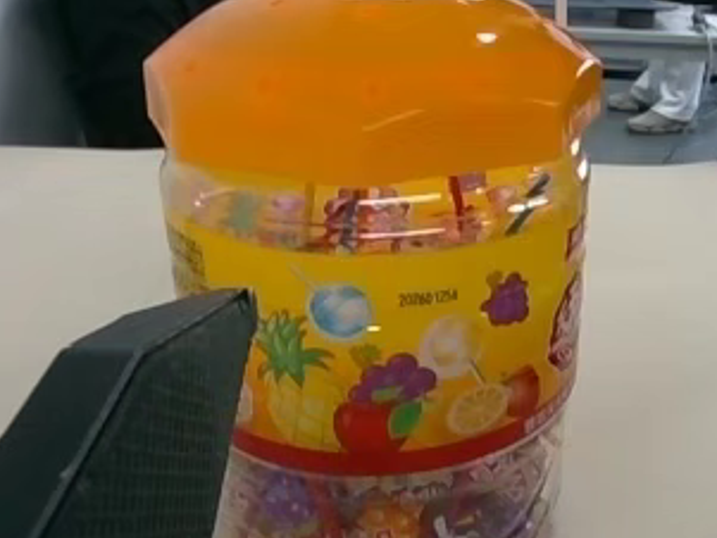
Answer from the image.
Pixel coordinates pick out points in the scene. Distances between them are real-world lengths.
What is the Euclidean distance between the spot at pixel [310, 98] and the spot at pixel [315, 389]? around 7.7 centimeters
What's the depth to the spot at pixel [146, 524]? around 7.4 centimeters
Based on this photo, what's the distance between the spot at pixel [113, 377] and the spot at pixel [294, 160]? around 16.9 centimeters
what depth is the spot at pixel [377, 439] at around 26.2 centimeters
Checking: how far is the spot at pixel [310, 98] from my camera right now? around 23.6 centimeters
